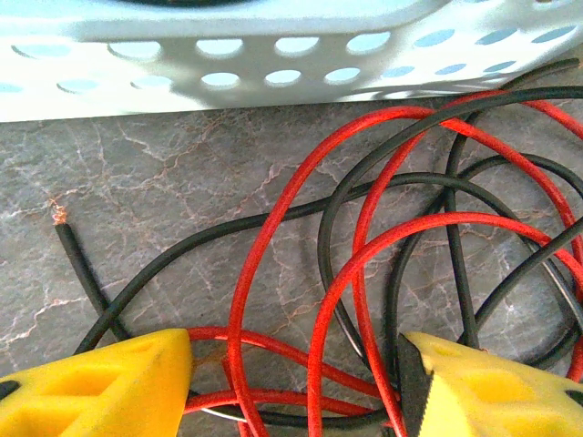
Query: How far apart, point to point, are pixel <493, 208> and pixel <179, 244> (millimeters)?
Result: 98 mm.
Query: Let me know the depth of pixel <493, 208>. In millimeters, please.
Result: 116 mm.
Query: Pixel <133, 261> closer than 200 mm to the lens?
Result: Yes.
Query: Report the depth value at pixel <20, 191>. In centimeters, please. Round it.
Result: 9 cm.
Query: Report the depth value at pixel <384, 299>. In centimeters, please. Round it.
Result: 11 cm.
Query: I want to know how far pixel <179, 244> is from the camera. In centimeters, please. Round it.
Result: 10 cm.
